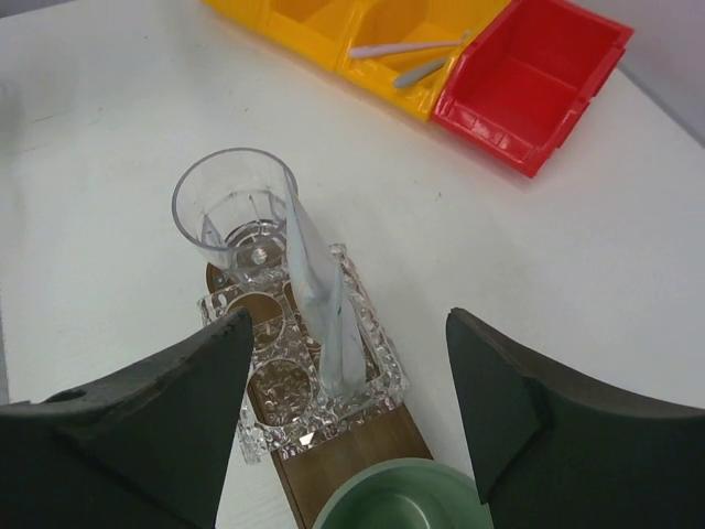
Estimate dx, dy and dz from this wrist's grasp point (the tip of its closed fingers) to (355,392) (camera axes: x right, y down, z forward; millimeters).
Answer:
(2, 50, 83)

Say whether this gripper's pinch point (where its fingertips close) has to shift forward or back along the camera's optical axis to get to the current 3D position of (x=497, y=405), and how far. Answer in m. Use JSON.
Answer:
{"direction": "back", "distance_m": 0.049}

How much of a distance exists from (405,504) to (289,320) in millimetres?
144

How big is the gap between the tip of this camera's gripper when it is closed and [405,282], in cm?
23.9

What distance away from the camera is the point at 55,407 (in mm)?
63

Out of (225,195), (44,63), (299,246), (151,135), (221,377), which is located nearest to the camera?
(221,377)

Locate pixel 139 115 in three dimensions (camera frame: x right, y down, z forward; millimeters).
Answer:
(-240, -170, 474)

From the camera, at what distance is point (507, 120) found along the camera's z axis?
46.3 centimetres

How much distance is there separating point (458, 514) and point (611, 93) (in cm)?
49.8

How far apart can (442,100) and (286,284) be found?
0.264 metres

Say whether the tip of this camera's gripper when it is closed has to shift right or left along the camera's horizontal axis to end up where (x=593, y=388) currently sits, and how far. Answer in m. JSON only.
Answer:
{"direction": "right", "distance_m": 0.046}

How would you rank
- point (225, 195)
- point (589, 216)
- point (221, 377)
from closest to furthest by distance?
point (221, 377), point (225, 195), point (589, 216)

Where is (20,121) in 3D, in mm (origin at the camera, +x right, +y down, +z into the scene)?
(-369, -161, 468)

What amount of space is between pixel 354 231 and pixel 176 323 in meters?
0.177

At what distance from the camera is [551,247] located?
402 millimetres

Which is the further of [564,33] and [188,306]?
[564,33]

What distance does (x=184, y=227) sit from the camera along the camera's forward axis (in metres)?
0.283

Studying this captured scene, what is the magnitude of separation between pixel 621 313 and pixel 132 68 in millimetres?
587

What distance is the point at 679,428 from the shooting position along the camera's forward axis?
4.6 centimetres

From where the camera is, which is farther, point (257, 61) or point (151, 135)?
point (257, 61)

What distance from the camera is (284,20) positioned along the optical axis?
47.3 cm

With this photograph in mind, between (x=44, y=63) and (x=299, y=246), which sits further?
(x=44, y=63)

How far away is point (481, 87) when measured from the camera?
48.1cm

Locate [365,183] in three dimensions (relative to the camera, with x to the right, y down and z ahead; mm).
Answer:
(11, -85, 433)

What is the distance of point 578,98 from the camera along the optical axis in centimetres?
37.7

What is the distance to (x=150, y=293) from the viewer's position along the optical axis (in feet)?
1.235

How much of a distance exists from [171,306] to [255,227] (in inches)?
3.99
